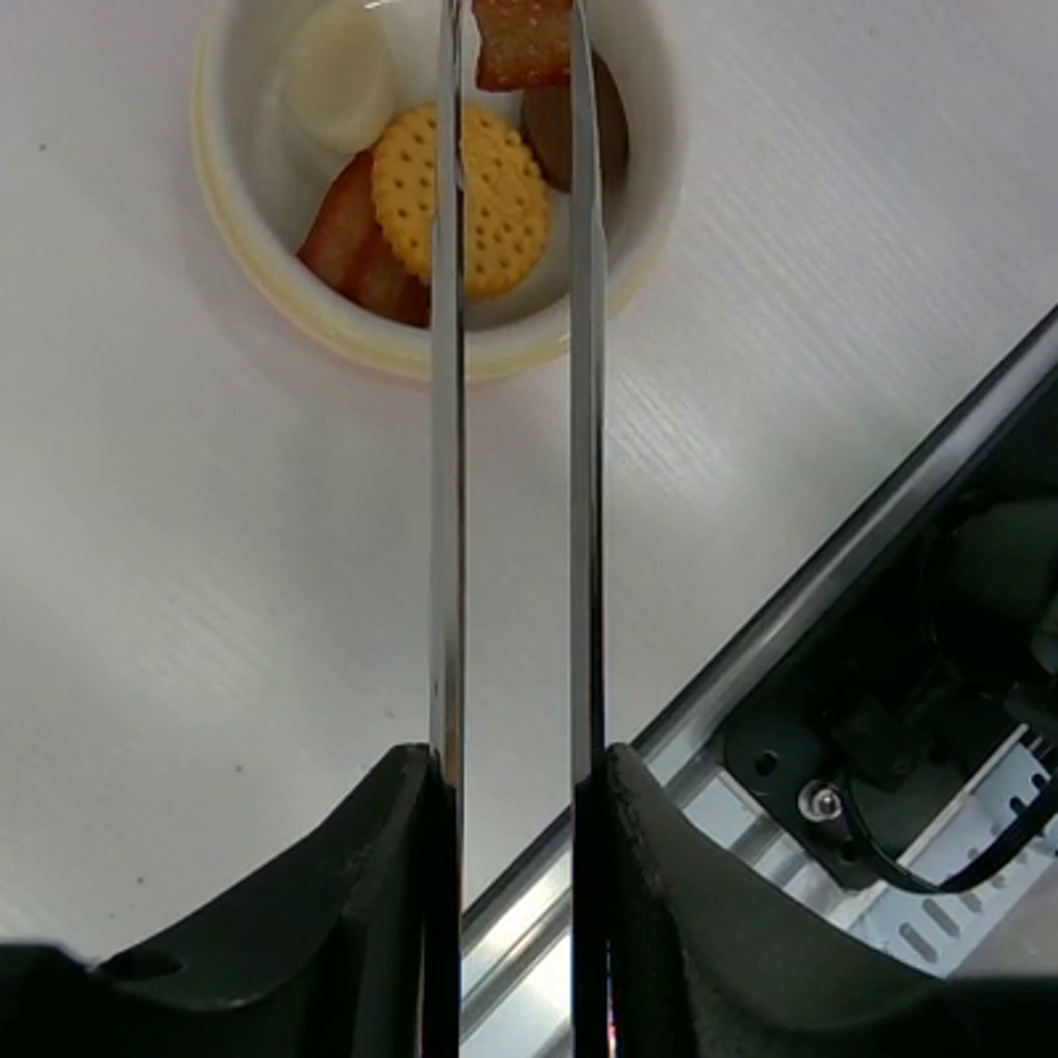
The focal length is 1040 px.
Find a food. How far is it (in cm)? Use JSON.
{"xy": [340, 72], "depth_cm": 24.8}
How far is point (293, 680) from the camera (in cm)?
29.1
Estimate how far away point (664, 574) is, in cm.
30.7
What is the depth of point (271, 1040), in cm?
5.4
